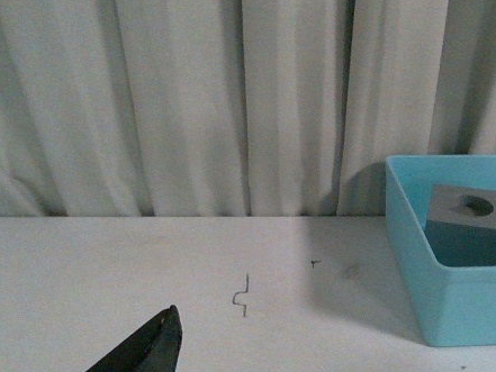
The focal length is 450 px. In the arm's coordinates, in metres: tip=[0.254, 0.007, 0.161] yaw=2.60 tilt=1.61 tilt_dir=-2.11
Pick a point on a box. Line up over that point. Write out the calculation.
Box: at (465, 305)
Spot straight below the gripper: below the image
Error right in the image ~ 0.133 m
Error up in the image ~ 0.235 m
Image right, in the arm's axes = (cos(yaw), sin(yaw)) = (cos(2.60), sin(2.60)) = (-0.857, 0.516)
Image up, in the arm's axes = (-sin(yaw), cos(yaw)) = (-0.516, -0.857)
Move = error right * image right + error up * image up = 0.133 * (-0.857, 0.516) + 0.235 * (-0.516, -0.857) = (-0.235, -0.133) m
New position = tip + move = (0.254, 0.007) + (-0.235, -0.133) = (0.019, -0.126) m
Distance to move = sqrt((-0.235)**2 + (-0.133)**2) = 0.270 m
Lined up to begin with (within 0.02 m)? 0.270 >= 0.02, so no
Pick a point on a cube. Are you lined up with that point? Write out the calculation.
Cube: at (469, 220)
Spot straight below the gripper: below the image
Error right in the image ~ 0.162 m
Error up in the image ~ 0.336 m
Image right, in the arm's axes = (cos(yaw), sin(yaw)) = (cos(2.60), sin(2.60)) = (-0.857, 0.516)
Image up, in the arm's axes = (-sin(yaw), cos(yaw)) = (-0.516, -0.857)
Move = error right * image right + error up * image up = 0.162 * (-0.857, 0.516) + 0.336 * (-0.516, -0.857) = (-0.312, -0.204) m
New position = tip + move = (0.254, 0.007) + (-0.312, -0.204) = (-0.058, -0.197) m
Distance to move = sqrt((-0.312)**2 + (-0.204)**2) = 0.373 m
Lined up (within 0.02 m)? 0.373 >= 0.02, so no
